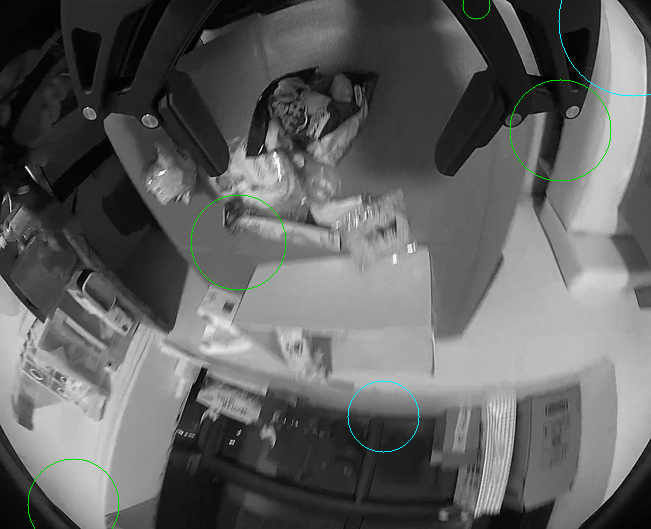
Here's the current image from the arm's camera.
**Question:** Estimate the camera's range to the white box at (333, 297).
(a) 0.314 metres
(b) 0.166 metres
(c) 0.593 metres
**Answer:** a

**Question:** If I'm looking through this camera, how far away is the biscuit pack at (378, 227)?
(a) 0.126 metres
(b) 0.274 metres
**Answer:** b

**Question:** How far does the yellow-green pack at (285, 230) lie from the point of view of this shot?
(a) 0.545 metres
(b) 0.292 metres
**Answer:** b

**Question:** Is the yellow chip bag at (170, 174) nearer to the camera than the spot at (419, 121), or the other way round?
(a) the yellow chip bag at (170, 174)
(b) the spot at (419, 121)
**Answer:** b

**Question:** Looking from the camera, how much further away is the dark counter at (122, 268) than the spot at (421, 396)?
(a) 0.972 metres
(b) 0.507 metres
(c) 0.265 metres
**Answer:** b

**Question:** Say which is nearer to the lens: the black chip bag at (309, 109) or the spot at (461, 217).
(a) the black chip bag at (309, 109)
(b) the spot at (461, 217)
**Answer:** a

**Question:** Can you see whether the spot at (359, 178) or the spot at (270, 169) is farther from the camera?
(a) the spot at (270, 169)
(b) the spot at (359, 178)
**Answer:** b

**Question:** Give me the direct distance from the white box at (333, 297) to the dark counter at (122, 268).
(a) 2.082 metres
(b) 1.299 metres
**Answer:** b

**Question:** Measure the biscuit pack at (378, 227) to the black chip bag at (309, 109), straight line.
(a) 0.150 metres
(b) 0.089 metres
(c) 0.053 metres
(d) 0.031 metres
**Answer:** a

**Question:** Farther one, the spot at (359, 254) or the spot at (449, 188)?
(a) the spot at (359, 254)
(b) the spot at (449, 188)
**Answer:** a

